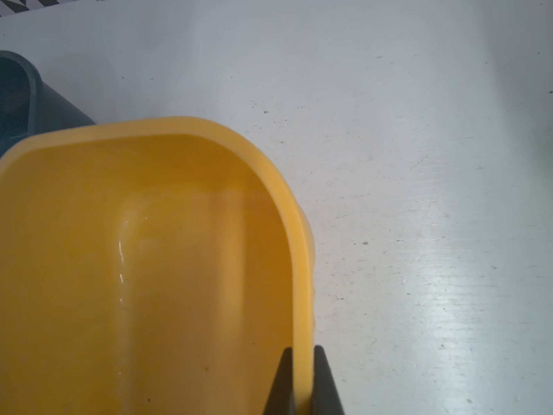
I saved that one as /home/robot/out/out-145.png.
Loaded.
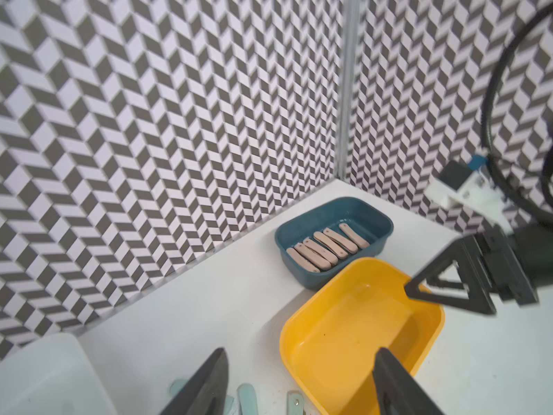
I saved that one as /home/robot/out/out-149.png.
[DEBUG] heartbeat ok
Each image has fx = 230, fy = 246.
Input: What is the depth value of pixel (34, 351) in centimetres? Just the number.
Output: 35.0
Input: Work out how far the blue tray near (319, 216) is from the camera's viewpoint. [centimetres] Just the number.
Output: 57.1
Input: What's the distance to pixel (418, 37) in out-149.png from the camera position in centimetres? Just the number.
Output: 54.1
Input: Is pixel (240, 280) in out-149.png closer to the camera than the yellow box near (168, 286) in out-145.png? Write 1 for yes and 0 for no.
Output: 0
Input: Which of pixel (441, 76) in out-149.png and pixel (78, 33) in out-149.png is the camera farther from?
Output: pixel (441, 76) in out-149.png
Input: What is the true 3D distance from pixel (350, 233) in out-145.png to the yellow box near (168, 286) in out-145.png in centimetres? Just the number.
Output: 13.2
